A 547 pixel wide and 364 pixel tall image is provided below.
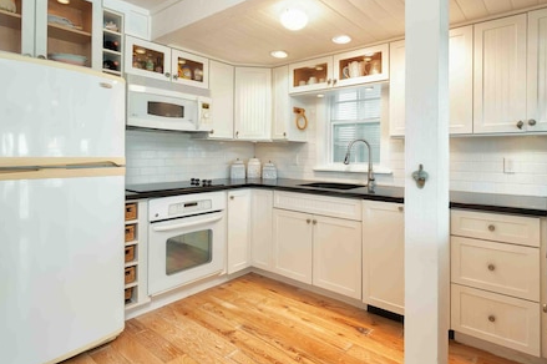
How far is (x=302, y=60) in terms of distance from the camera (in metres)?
3.07

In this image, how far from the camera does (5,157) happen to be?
66.5 inches

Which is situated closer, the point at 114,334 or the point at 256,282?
the point at 114,334

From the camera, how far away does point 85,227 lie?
6.46 feet

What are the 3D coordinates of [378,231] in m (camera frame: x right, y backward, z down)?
(0.76, -2.26, 0.34)

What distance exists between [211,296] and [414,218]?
2063 millimetres

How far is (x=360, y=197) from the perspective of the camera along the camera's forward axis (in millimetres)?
2336

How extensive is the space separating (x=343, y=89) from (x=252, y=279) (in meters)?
1.97

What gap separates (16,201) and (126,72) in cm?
118

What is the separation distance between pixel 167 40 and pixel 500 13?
7.96 feet

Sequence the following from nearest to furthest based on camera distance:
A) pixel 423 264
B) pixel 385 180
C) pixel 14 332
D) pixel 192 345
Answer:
pixel 423 264, pixel 14 332, pixel 192 345, pixel 385 180

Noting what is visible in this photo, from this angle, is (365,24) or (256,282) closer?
(365,24)

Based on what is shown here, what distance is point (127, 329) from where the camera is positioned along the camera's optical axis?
7.78 ft

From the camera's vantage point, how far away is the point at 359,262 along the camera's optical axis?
239 cm

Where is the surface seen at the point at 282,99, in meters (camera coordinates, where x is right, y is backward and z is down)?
(0.11, -3.24, -0.86)

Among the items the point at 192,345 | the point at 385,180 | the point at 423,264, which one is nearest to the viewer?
the point at 423,264

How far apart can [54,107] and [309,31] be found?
1.73 meters

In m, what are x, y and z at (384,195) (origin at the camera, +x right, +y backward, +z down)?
(0.80, -2.24, 0.09)

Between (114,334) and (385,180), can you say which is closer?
(114,334)

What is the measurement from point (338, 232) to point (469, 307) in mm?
972

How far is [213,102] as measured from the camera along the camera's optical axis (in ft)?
10.0

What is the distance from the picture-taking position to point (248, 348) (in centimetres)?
207

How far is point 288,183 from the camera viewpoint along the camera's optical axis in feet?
10.3
